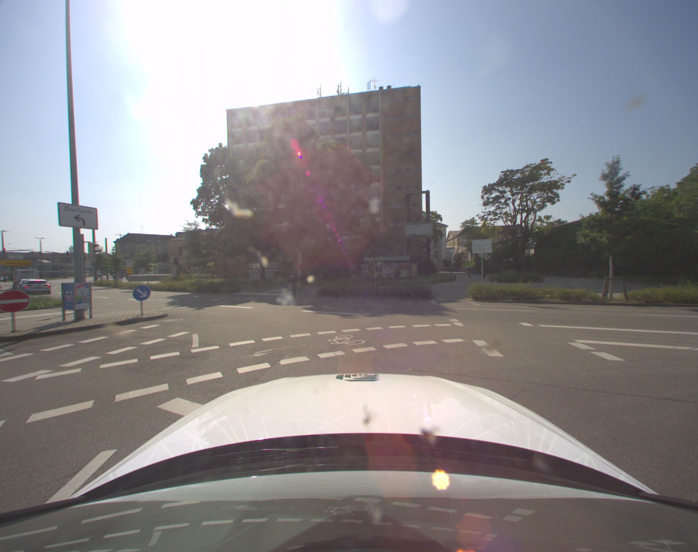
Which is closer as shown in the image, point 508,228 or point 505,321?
point 505,321

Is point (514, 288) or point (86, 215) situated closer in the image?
point (86, 215)

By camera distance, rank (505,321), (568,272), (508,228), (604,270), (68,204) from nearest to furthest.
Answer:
(505,321)
(68,204)
(604,270)
(568,272)
(508,228)

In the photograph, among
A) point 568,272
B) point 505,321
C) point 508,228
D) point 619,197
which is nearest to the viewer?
point 505,321

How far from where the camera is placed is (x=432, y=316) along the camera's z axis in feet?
30.5

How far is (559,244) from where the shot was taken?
31035mm

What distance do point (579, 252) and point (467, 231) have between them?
25.3m

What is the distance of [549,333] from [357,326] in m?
4.92

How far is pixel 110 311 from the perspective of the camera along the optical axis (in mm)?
11728

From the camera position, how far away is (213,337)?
6517mm

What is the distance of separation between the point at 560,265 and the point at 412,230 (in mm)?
17172

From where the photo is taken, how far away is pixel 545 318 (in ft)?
28.2

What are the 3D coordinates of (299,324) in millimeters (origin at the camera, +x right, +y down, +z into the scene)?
(-1700, 1527, 8153)

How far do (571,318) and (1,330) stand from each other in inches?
672

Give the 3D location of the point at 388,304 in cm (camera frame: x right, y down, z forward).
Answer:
(176, 150, 1320)

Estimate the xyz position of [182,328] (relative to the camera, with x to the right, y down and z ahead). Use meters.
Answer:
(-5.04, 1.57, 7.69)

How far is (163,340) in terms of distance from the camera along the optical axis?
6.35 meters

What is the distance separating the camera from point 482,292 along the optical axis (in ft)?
47.5

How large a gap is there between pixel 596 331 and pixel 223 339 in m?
9.37

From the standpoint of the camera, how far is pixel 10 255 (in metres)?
15.4

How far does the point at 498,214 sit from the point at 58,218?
4611cm

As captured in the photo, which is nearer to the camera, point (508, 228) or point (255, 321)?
point (255, 321)

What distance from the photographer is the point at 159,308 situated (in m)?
12.7
